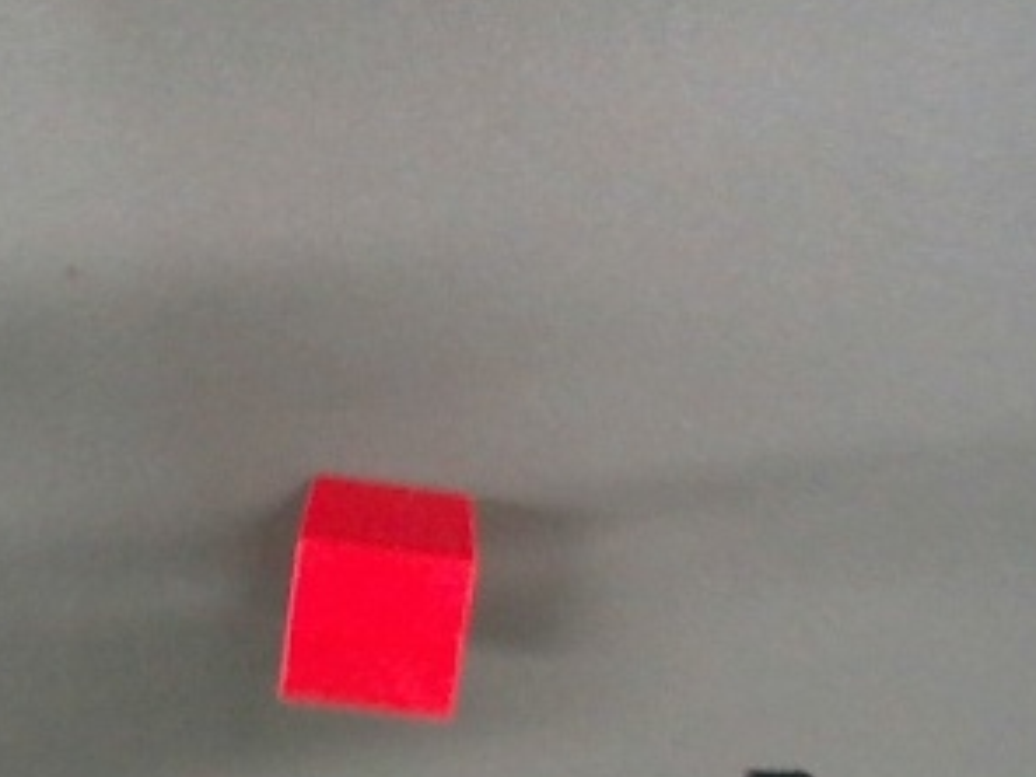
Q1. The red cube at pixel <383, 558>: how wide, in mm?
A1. 33 millimeters.

